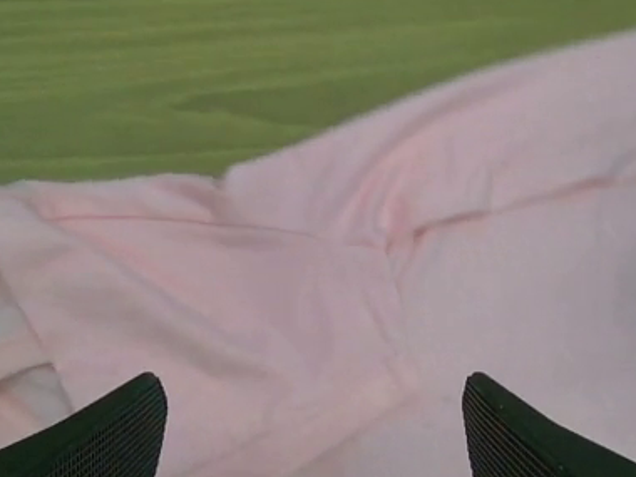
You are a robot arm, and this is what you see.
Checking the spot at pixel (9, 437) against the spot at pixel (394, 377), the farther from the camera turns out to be the spot at pixel (394, 377).
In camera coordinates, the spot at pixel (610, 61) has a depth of 45 cm.
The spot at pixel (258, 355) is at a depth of 34 cm.
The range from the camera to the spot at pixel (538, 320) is 39 cm.
